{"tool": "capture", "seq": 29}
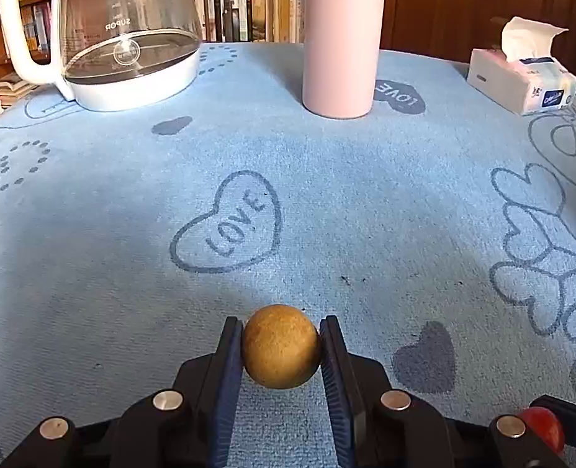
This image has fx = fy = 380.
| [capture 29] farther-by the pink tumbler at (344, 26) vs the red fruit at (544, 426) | 150 millimeters |
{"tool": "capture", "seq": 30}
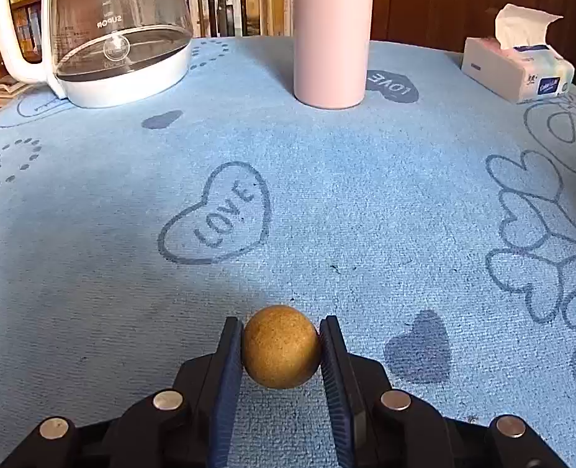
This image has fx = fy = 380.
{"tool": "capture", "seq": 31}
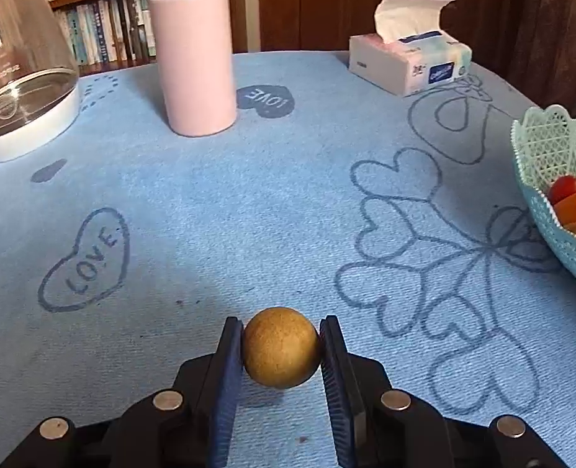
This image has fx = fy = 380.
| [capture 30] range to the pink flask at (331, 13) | 252 millimeters |
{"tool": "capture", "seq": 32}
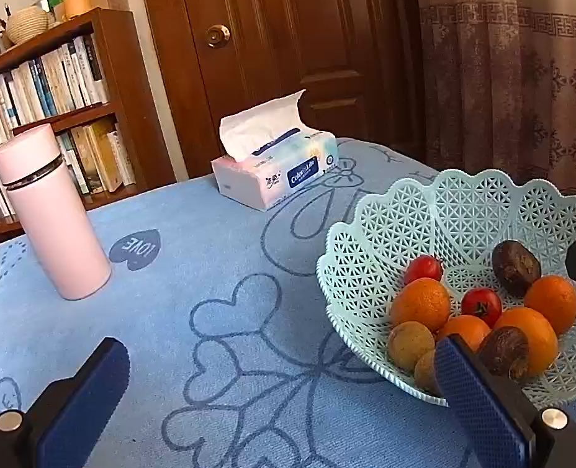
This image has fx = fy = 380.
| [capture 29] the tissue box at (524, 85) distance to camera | 325 millimeters |
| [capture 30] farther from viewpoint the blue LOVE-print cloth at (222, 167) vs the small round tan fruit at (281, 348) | the blue LOVE-print cloth |
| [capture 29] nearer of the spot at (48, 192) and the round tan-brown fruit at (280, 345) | the round tan-brown fruit at (280, 345) |
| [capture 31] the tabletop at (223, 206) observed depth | 248 millimeters |
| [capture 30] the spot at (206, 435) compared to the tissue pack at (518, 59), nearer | the spot at (206, 435) |
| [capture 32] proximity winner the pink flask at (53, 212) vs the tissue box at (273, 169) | the pink flask |
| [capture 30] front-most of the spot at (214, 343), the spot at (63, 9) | the spot at (214, 343) |
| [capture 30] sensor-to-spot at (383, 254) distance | 191 millimeters |
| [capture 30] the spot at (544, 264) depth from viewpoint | 184 millimeters |
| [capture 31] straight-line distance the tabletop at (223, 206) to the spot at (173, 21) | 148 millimeters |
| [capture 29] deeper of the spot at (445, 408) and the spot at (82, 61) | the spot at (82, 61) |
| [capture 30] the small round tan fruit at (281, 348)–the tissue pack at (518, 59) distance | 388 millimeters |
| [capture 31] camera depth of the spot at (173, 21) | 246 millimeters |
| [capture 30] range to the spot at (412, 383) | 140 millimeters |
